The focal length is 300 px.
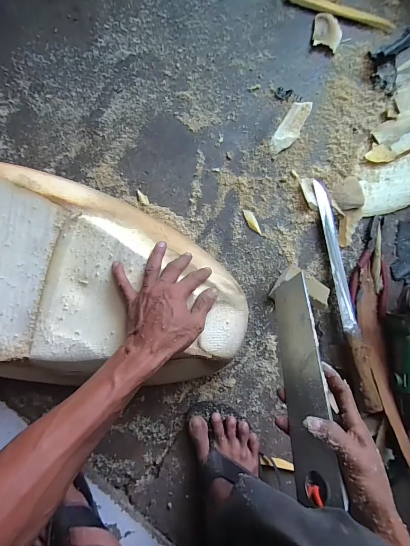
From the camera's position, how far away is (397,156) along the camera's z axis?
23.31 inches

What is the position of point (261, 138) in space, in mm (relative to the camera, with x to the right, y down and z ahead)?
(113, -270, 598)

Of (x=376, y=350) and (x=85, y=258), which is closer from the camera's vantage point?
(x=85, y=258)

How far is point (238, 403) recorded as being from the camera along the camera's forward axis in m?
0.55

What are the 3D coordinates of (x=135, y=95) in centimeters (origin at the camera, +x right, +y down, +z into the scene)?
(-13.9, -35.5, 59.3)

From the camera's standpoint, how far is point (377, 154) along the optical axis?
58.6 centimetres

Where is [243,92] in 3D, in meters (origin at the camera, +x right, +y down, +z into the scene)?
(0.078, -0.369, 0.607)

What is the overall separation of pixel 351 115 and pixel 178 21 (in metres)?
0.41

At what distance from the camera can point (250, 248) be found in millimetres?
573

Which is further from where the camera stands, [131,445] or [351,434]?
[131,445]

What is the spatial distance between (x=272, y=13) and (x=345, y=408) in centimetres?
76.1

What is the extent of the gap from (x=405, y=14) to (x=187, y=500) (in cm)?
106.0

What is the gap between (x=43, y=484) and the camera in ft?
0.86

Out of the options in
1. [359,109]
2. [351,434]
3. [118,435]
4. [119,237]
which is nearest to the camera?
[351,434]

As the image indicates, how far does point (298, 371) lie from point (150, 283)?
0.24 metres

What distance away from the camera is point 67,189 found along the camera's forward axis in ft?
1.53

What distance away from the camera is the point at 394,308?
1.819 feet

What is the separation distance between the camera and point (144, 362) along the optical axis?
337mm

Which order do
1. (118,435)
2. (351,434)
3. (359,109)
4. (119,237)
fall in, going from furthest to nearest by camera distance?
(359,109) > (118,435) > (119,237) > (351,434)

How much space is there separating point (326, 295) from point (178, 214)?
1.034 feet

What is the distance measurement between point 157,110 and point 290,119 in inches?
10.56

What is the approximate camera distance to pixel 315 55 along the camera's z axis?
62.1 centimetres

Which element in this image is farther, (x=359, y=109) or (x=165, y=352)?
(x=359, y=109)
